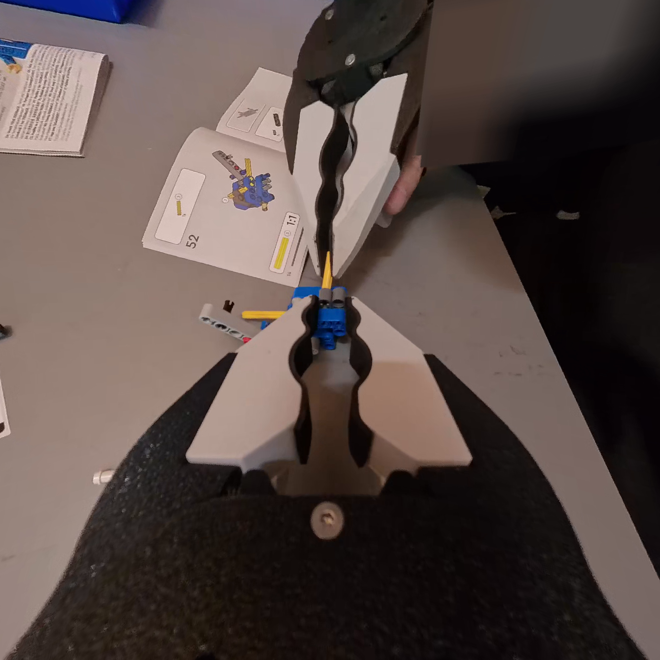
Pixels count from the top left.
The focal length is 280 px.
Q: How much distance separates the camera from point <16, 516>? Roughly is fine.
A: 5 inches
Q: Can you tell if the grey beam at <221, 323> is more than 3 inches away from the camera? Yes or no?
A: Yes
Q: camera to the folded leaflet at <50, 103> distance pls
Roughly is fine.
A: 8 inches
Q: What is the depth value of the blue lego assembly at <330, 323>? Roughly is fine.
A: 6 inches
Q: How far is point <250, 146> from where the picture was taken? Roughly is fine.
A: 8 inches
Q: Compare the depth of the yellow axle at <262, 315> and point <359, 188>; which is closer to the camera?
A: Point <359, 188>
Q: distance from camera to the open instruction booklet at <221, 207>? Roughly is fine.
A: 8 inches
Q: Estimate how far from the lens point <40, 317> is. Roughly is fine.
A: 6 inches
